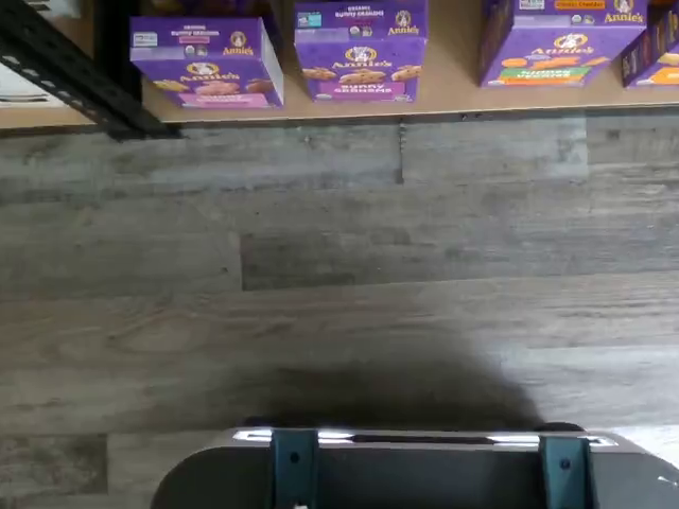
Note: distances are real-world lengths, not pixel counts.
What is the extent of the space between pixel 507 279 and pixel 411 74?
0.326 meters

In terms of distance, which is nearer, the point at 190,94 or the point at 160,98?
the point at 190,94

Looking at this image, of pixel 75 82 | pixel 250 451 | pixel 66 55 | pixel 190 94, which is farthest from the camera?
pixel 190 94

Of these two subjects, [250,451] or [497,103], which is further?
[497,103]

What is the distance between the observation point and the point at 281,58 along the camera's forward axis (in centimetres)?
87.1

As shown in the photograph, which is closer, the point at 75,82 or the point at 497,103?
the point at 75,82

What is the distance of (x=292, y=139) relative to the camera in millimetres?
936

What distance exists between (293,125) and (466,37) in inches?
10.62

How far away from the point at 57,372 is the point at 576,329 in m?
0.741

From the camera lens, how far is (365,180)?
3.039ft

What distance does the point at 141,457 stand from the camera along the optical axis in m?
0.912

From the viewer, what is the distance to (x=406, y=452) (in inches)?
22.90

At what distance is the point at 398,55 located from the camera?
69.9 cm

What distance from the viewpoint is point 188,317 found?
92.4 cm

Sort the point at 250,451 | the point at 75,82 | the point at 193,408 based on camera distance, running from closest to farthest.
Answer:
the point at 250,451, the point at 75,82, the point at 193,408

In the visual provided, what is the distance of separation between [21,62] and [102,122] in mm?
231

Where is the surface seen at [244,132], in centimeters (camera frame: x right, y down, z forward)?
(-15.3, -19.7, 94.0)

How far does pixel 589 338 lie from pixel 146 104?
0.689 metres

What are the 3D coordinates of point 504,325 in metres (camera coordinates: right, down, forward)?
(0.220, 0.083, 0.902)

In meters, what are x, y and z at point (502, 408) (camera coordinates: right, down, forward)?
(0.214, 0.198, 0.893)

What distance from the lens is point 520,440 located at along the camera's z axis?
619 millimetres

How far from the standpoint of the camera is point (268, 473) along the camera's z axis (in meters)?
0.559

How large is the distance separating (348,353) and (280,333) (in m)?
0.102
